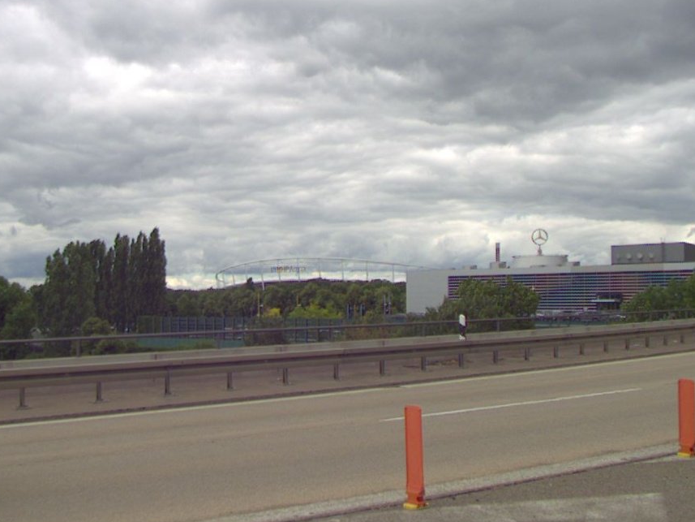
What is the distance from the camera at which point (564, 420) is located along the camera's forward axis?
33.7 feet

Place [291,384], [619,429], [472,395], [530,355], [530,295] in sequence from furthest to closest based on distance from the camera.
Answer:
[530,295], [530,355], [291,384], [472,395], [619,429]

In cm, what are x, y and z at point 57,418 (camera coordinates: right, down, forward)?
(-437, 228, 1161)

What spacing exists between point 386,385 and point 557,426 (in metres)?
6.44

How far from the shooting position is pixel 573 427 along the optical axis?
9674mm

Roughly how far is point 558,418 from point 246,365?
6.18m

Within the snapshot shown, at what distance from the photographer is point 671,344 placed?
25.8 meters

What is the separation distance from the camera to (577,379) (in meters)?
16.3

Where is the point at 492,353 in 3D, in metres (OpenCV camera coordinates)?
(3.67, 2.32, 21.81)

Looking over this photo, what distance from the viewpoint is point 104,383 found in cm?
1431

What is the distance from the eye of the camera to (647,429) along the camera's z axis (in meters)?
9.34

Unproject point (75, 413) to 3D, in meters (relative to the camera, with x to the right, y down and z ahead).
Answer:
(-4.24, 2.29, 12.06)

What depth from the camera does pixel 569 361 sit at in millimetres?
20986

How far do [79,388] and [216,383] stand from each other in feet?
8.66

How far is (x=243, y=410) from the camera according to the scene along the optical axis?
39.8 ft

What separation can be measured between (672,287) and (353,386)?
2204 inches

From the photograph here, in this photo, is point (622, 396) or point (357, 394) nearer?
point (622, 396)

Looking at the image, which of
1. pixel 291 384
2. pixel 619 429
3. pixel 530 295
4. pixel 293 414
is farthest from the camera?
pixel 530 295

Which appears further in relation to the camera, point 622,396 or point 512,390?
point 512,390

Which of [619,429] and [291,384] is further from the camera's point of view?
[291,384]

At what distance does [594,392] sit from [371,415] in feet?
14.6

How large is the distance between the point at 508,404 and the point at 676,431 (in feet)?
10.3

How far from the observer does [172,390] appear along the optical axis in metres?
14.2
